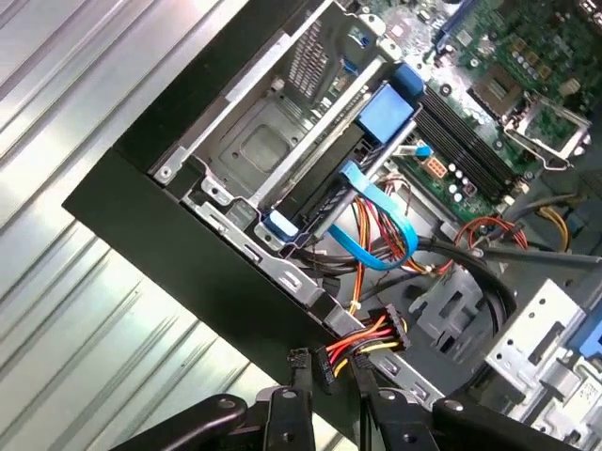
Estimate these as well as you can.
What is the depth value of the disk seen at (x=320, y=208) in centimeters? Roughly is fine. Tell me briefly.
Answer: Around 20 centimeters.
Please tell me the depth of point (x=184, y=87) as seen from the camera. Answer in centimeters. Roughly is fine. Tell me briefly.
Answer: Maybe 17 centimeters.
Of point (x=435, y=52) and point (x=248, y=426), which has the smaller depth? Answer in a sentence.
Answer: The closer one is point (x=248, y=426).
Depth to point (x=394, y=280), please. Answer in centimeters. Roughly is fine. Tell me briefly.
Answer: Depth: 37 centimeters.
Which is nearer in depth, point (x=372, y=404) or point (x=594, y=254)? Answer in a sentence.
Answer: Point (x=372, y=404) is closest.
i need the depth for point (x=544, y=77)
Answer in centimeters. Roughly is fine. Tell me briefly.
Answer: About 36 centimeters.
